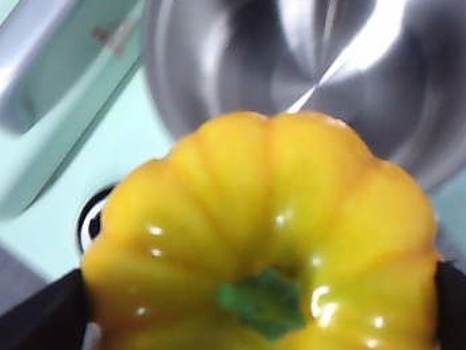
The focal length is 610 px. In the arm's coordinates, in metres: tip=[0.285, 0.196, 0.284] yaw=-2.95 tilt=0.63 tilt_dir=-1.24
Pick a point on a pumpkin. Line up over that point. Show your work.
Pumpkin: pixel (262, 285)
Where the gripper would land: (263, 287)
Gap right in the image ≈ 0.001 m
Gap up in the image ≈ 0.000 m
Image right, in the arm's axes = (cos(yaw), sin(yaw)) = (cos(-2.95), sin(-2.95)) = (-0.982, -0.190)
Image up, in the arm's axes = (-sin(yaw), cos(yaw)) = (0.190, -0.982)
Move = gap right × image right + gap up × image up = 0.001 × (-0.982, -0.190) + 0.000 × (0.190, -0.982) = (-0.001, 0.000) m
Goal = tip + move = (0.285, 0.196) + (-0.001, 0.000) = (0.284, 0.196) m
Distance to move = √((-0.001)² + 0.000²) = 0.001 m
Lined up before moving (within 0.02 m)? 0.001 < 0.02, so yes
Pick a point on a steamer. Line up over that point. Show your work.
Steamer: pixel (336, 7)
Where the gripper would land: (263, 287)
Gap right in the image ≈ 0.024 m
Gap up in the image ≈ 0.148 m
Image right, in the arm's axes = (cos(yaw), sin(yaw)) = (cos(-2.95), sin(-2.95)) = (-0.982, -0.190)
Image up, in the arm's axes = (-sin(yaw), cos(yaw)) = (0.190, -0.982)
Move = gap right × image right + gap up × image up = 0.024 × (-0.982, -0.190) + 0.148 × (0.190, -0.982) = (0.005, -0.150) m
Goal = tip + move = (0.285, 0.196) + (0.005, -0.150) = (0.290, 0.046) m
Distance to move = √(0.005² + (-0.150)²) = 0.150 m
Lined up before moving (within 0.02 m)? 0.150 ≥ 0.02, so no
